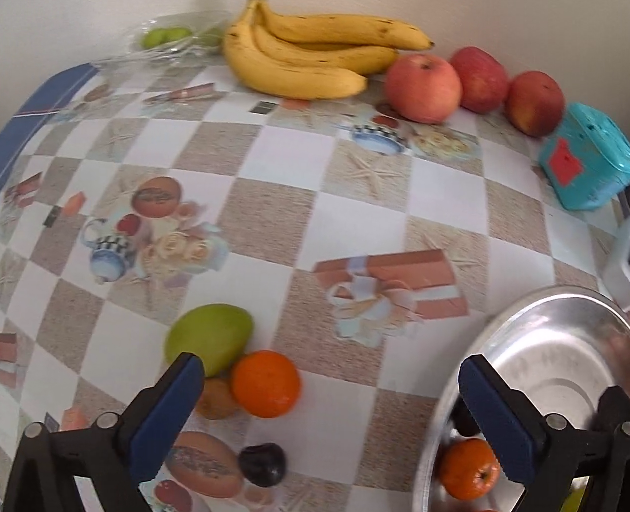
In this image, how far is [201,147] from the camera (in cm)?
24.9

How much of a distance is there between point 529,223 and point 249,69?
0.986 ft

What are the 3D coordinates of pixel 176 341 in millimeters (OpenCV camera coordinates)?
(-73, 44, 146)

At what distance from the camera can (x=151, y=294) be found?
7.57 inches

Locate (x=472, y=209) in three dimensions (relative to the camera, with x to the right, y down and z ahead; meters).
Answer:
(0.124, -0.038, 0.219)

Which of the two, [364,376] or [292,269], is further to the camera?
[292,269]

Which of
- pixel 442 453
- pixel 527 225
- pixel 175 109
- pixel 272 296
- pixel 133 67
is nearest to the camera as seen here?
pixel 442 453

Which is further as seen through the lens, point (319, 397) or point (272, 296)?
point (272, 296)

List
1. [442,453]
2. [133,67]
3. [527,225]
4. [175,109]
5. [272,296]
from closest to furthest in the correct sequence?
[442,453], [272,296], [527,225], [175,109], [133,67]

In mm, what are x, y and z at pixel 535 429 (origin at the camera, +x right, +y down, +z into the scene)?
(58, 46, 57)

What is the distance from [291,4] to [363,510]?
50.7 cm

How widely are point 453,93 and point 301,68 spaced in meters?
0.143

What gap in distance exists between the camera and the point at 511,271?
19.5cm

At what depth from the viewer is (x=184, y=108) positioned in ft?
0.915

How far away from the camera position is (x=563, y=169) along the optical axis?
0.213 metres

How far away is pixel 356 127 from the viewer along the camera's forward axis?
0.842 ft

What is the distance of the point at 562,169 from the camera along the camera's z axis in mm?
214

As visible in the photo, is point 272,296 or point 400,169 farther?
point 400,169

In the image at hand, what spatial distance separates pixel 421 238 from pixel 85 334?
0.257 metres

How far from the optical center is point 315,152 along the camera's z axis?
0.242 metres

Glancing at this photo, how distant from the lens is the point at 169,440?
7.4 centimetres

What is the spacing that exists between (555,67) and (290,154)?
369mm

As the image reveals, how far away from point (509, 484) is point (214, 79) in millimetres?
473
